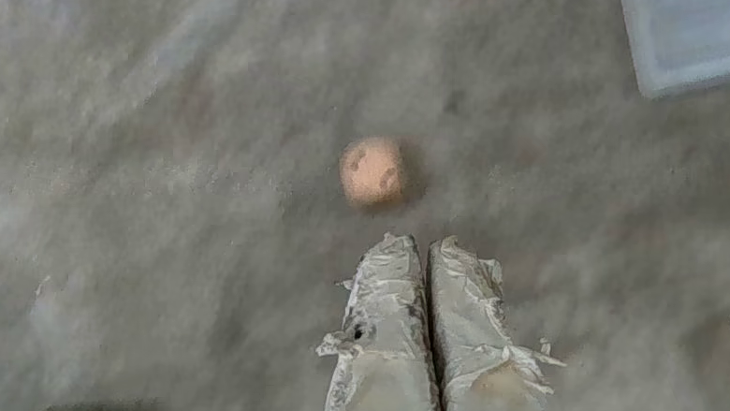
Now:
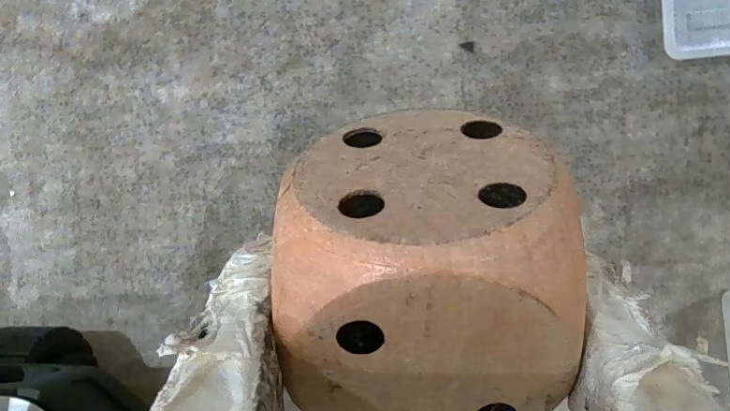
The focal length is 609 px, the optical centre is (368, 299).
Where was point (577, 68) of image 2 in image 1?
[564, 105]
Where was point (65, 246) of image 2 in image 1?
[92, 333]
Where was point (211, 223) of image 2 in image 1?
[227, 298]
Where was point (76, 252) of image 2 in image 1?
[103, 337]
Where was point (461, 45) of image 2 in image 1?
[452, 94]
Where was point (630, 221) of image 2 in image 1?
[632, 248]
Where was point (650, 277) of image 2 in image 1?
[661, 300]
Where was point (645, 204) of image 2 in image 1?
[645, 230]
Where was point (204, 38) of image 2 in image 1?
[204, 124]
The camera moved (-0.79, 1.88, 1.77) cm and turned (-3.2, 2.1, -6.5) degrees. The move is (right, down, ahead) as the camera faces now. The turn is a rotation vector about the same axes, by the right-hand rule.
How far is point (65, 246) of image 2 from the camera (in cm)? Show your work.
Match in image 1: (92, 333)
Lens distortion: small
Corrected for the turn = (92, 333) rotated by (3.2, -2.1, 6.5) degrees = (65, 266)
Shift in y = 266 - 246 = 20 px
Pixels from centre = 266 - 299 = -33 px
Depth = (focal length * move down - pixels from centre * move ahead) / shift = (609 * 1.88 - (-33) * 1.77) / 20 = (1144.92 - (-58.41)) / 20 = 1203.33 / 20 = 60.2 cm
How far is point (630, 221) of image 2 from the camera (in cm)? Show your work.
Match in image 1: (632, 248)
Lens distortion: small
Corrected for the turn = (632, 248) rotated by (3.2, -2.1, 6.5) degrees = (613, 243)
Shift in y = 243 - 221 = 22 px
Pixels from centre = 243 - 299 = -56 px
Depth = (focal length * move down - pixels from centre * move ahead) / shift = (609 * 1.88 - (-56) * 1.77) / 22 = (1144.92 - (-99.12)) / 22 = 1244.04 / 22 = 56.5 cm
